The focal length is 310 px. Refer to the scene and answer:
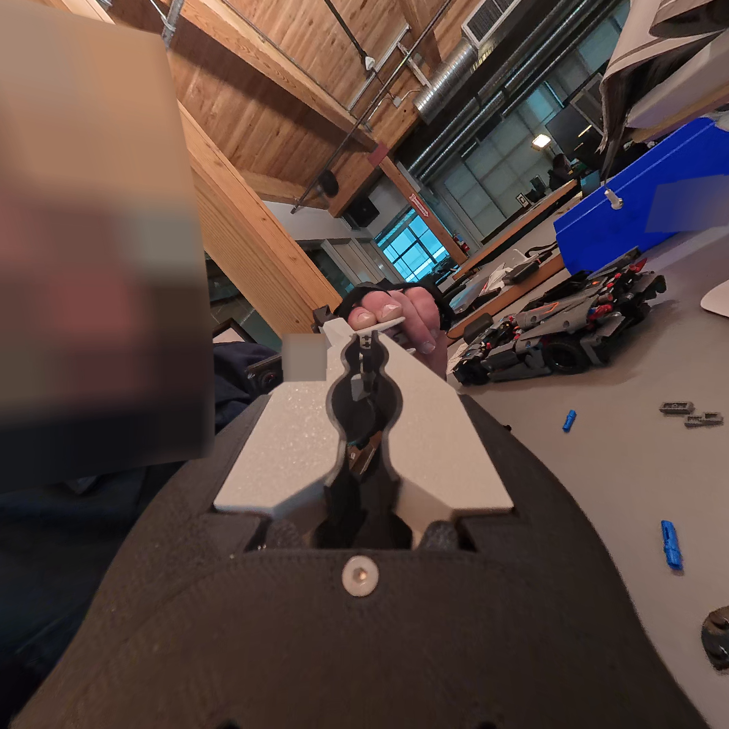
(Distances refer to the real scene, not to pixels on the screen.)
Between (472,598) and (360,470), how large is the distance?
457mm

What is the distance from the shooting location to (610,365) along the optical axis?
0.306 meters

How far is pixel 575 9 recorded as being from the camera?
4607 millimetres

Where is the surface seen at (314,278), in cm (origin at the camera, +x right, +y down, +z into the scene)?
(-15.3, -26.3, 93.6)

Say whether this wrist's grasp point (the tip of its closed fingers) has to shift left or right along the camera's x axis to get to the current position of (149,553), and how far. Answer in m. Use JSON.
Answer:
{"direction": "left", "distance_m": 0.040}

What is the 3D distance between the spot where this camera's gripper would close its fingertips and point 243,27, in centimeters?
344.2

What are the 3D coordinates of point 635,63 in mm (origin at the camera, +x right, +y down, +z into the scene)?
(169, -187, 190)

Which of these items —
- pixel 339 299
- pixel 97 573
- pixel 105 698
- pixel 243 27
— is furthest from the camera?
pixel 243 27

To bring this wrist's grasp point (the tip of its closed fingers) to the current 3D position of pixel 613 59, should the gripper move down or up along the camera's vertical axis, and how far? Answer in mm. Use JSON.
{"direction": "up", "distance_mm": 191}

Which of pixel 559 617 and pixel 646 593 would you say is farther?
pixel 646 593

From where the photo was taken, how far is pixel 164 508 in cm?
6.3

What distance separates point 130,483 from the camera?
0.934ft

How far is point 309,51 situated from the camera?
311.1cm

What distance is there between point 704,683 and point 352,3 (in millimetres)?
4648

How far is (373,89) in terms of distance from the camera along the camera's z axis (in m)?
4.202

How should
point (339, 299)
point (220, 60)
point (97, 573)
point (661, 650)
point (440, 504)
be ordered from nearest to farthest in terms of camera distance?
point (440, 504)
point (661, 650)
point (97, 573)
point (339, 299)
point (220, 60)

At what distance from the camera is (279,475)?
70 millimetres

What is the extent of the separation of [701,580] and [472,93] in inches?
261.44

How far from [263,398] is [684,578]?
0.206 meters

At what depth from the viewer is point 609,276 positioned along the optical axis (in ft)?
1.041

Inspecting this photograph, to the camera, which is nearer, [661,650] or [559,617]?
[559,617]

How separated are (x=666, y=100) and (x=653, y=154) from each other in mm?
512

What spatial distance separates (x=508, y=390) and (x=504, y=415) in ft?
0.187

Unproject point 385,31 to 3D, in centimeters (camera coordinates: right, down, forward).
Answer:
(24.0, -387.1, 355.4)

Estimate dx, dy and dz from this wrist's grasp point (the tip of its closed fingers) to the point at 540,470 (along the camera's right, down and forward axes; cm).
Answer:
(4.1, 4.0, -8.1)

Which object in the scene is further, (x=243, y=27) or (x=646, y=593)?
(x=243, y=27)

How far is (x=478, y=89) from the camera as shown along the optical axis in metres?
4.819
